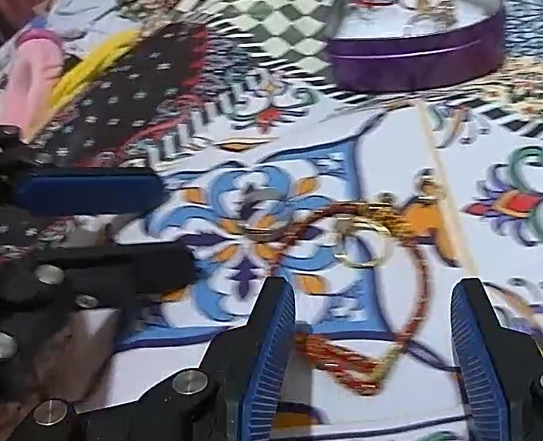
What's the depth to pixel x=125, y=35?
663 mm

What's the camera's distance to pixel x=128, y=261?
142 mm

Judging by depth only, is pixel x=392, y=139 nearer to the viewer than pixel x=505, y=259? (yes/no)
No

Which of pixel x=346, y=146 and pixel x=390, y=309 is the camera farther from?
Pixel x=346, y=146

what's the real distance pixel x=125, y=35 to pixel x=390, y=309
659 mm

